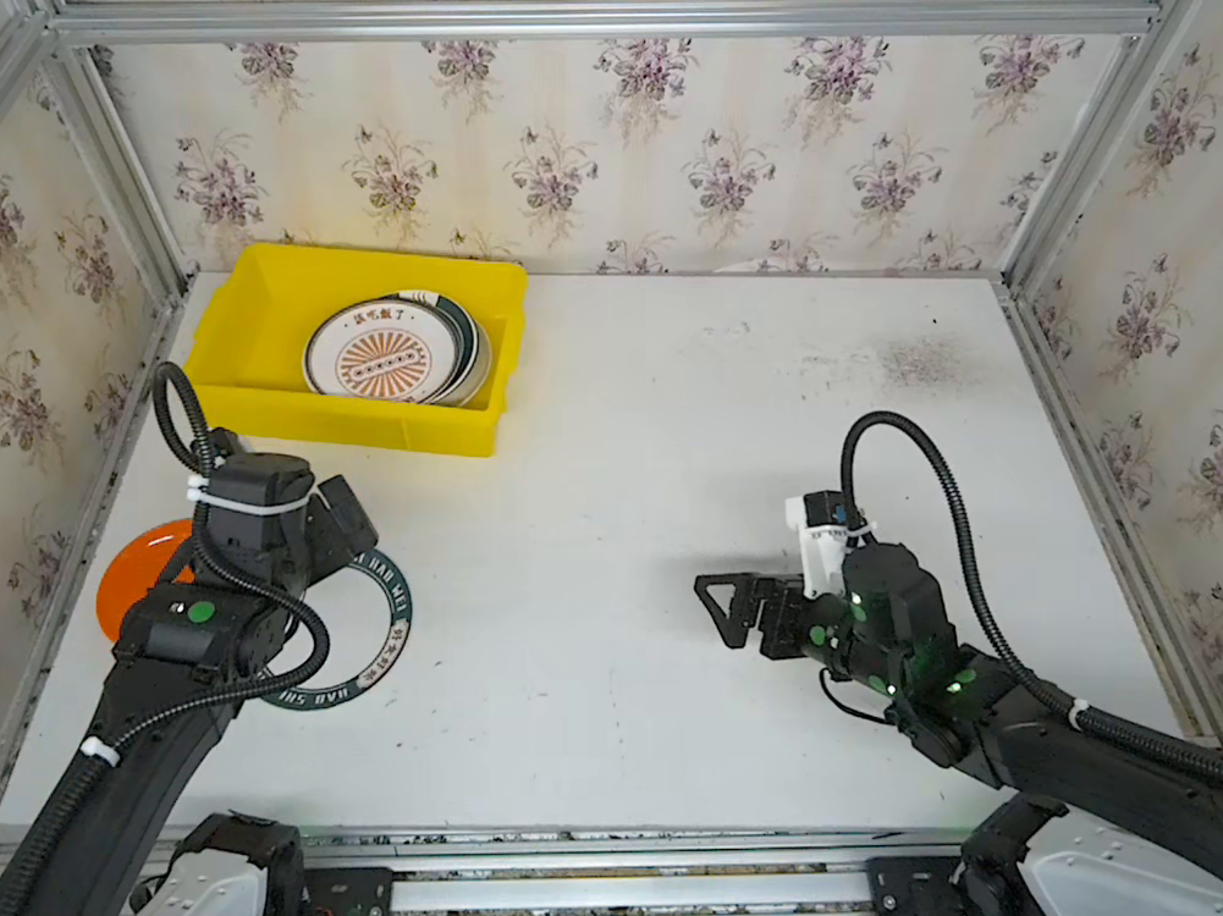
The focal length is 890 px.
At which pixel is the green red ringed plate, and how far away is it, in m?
(469, 373), 1.067 m
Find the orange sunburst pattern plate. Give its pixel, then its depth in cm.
(387, 349), 108.0 cm
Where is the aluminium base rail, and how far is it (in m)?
(678, 888), 0.768 m
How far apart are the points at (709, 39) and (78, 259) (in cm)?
79.3
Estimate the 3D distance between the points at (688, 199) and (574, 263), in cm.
18.3
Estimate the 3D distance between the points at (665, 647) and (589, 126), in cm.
63.8
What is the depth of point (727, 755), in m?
0.831
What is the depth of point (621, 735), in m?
0.843
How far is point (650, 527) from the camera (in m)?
0.990
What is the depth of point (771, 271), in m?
1.285
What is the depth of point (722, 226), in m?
1.241
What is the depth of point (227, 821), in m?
0.677
